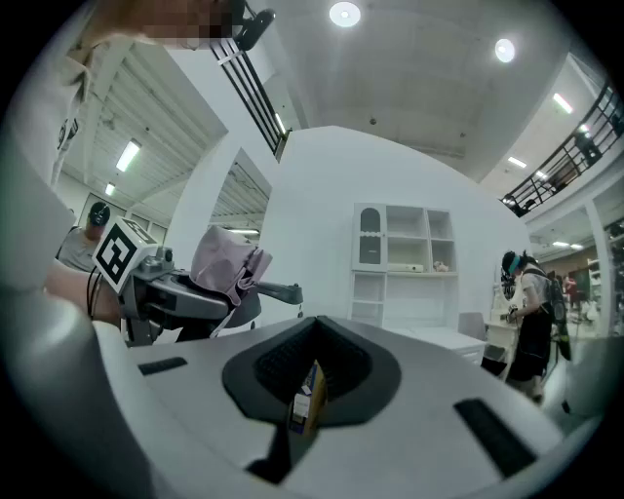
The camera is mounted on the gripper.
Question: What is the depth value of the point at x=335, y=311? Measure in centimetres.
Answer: approx. 136.0 centimetres

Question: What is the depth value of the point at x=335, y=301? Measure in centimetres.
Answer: approx. 138.5 centimetres

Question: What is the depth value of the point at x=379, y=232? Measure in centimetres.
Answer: approx. 120.9 centimetres

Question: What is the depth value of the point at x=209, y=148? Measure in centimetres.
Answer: approx. 109.3 centimetres

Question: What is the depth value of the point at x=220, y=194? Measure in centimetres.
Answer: approx. 260.9 centimetres

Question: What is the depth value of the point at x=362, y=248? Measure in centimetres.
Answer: approx. 121.3 centimetres

